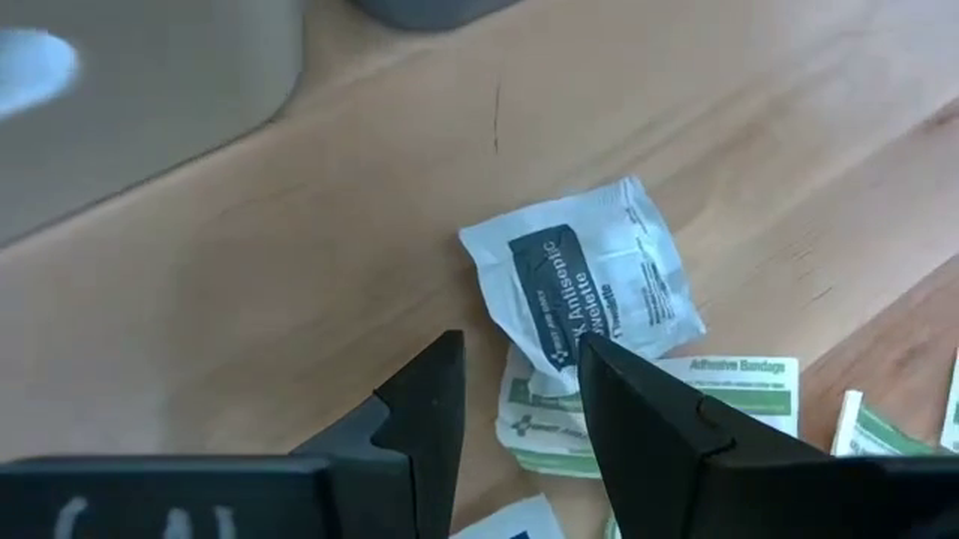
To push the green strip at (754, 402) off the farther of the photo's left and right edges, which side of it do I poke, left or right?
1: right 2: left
1: right

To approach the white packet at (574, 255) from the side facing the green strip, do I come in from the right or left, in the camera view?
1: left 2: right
2: right

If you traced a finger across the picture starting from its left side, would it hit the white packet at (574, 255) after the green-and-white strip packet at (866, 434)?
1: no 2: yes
1: no

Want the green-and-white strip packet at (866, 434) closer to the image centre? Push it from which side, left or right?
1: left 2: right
2: right

